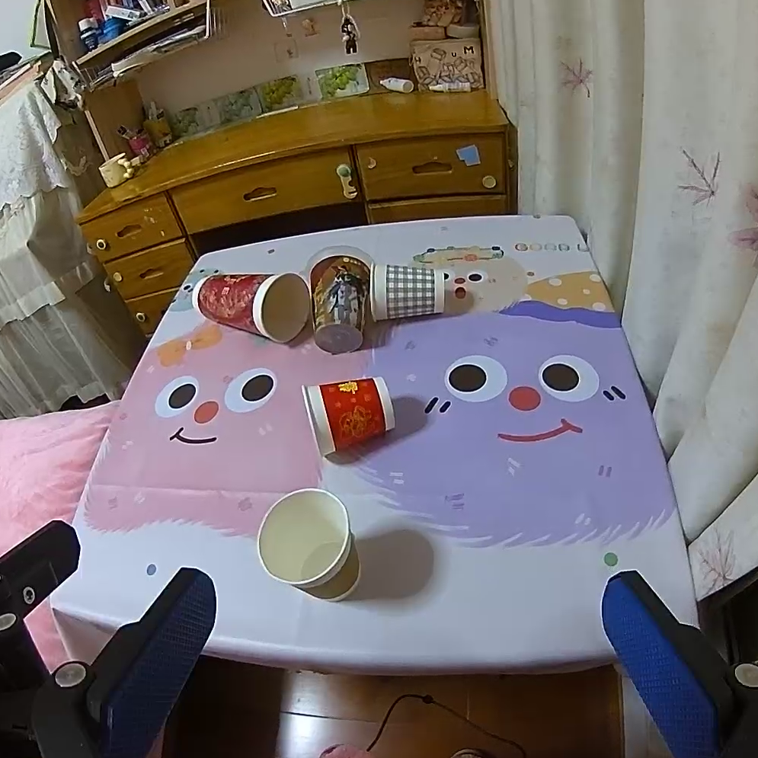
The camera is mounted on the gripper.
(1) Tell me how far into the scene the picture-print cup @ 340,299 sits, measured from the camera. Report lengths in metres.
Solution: Somewhere near 0.563 m.
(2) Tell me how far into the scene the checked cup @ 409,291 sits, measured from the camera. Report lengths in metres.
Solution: Somewhere near 0.578 m.
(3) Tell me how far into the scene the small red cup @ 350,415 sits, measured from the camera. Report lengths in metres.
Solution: Somewhere near 0.464 m.
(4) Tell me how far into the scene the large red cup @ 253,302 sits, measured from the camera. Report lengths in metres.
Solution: Somewhere near 0.570 m.
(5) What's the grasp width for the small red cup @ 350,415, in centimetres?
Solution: Maybe 8.4 cm.
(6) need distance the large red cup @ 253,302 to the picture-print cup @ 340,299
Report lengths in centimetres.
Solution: About 11.7 cm, straight-line.
